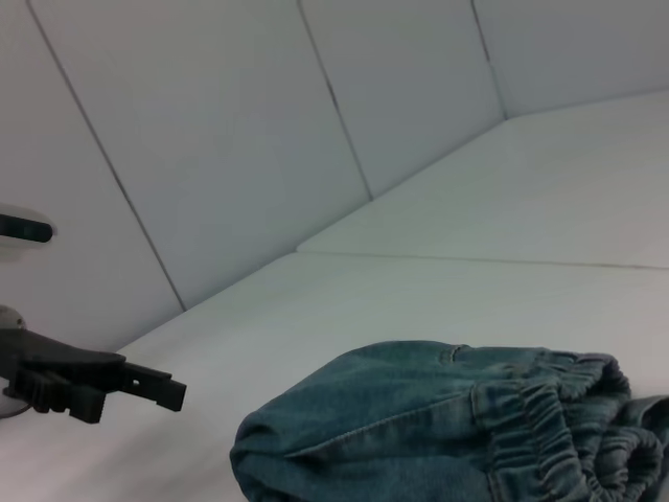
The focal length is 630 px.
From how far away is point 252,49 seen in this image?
93.7cm

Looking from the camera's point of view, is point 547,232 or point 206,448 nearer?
point 206,448

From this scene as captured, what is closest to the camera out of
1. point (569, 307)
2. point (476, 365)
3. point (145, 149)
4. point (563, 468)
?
point (563, 468)

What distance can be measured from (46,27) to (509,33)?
0.756 m

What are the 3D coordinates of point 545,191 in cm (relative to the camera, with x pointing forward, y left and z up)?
(80.5, -25.8, 7.7)

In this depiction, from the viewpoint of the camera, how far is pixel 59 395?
42.8 centimetres

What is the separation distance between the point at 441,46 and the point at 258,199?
0.456 meters

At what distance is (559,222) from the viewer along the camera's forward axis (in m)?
0.692

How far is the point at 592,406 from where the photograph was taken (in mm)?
316

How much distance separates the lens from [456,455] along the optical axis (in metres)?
0.328

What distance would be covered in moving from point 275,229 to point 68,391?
1.879 ft

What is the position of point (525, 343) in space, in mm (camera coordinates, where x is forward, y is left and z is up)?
(488, -141, -70)

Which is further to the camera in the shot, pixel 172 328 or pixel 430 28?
pixel 430 28

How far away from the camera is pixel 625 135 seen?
897 millimetres

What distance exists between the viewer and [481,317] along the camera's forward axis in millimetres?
554

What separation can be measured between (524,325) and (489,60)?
32.06 inches

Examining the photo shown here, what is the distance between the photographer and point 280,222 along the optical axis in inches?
38.79

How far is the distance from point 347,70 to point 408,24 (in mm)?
153

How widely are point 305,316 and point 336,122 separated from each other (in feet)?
1.380

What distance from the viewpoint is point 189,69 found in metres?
0.885

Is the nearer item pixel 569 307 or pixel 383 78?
pixel 569 307

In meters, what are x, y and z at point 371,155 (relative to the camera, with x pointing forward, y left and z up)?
(1.079, -0.052, 0.166)

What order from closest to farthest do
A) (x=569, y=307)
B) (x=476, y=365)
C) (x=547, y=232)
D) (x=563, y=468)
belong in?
1. (x=563, y=468)
2. (x=476, y=365)
3. (x=569, y=307)
4. (x=547, y=232)
